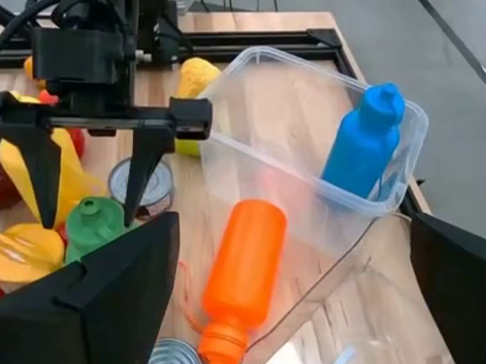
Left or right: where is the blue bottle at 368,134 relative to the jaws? Right, as far as I can tell.
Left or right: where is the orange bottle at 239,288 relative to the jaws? Left, as far as I can tell.
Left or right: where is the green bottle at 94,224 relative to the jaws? Left, as far as I can tell.
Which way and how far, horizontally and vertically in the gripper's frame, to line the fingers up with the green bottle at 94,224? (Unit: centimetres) The gripper should go 14.1 cm left and 10.4 cm down.
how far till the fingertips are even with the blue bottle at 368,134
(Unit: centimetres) The blue bottle at 368,134 is 35.4 cm ahead.
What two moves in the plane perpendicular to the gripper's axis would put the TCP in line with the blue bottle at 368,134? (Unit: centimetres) To center the blue bottle at 368,134 on the tool axis, the gripper moves 12.0 cm right and 8.2 cm down.
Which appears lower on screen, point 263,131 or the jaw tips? The jaw tips are lower in the photo.
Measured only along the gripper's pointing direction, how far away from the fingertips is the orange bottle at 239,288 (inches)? The orange bottle at 239,288: 9.4 in.
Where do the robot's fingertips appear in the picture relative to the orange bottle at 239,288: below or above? The robot's fingertips appear above the orange bottle at 239,288 in the picture.
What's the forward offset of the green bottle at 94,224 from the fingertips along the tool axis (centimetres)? Estimated 18.2 cm.
